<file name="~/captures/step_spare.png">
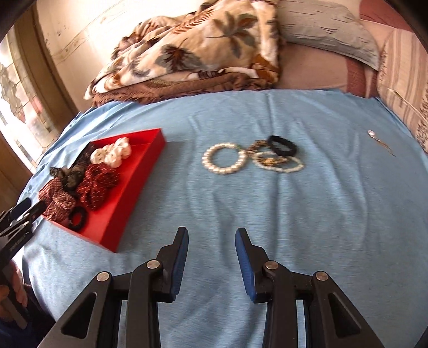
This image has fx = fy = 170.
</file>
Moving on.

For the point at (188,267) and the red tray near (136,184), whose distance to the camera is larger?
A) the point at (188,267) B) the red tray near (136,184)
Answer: B) the red tray near (136,184)
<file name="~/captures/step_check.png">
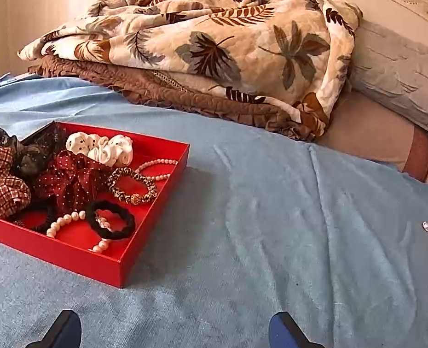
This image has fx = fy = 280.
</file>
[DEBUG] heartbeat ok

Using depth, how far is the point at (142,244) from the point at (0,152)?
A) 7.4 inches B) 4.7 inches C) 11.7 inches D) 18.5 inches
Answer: A) 7.4 inches
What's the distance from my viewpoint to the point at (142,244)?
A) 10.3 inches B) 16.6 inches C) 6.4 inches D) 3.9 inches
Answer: A) 10.3 inches
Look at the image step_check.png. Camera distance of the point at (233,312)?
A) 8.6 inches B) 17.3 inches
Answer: A) 8.6 inches
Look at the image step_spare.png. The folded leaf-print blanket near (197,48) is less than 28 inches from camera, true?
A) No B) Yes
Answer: B) Yes
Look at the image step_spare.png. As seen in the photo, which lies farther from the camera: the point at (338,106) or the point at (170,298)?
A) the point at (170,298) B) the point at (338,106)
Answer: B) the point at (338,106)
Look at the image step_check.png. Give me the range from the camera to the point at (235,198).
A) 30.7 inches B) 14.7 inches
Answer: B) 14.7 inches
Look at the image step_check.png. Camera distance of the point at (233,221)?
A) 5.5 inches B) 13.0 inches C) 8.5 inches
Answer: B) 13.0 inches
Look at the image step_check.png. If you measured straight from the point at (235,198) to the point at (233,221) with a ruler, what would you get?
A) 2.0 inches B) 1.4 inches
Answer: A) 2.0 inches
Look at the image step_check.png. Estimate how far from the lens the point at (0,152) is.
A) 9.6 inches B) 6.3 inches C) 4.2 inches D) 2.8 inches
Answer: A) 9.6 inches
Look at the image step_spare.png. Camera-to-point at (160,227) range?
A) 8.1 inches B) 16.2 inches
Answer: A) 8.1 inches
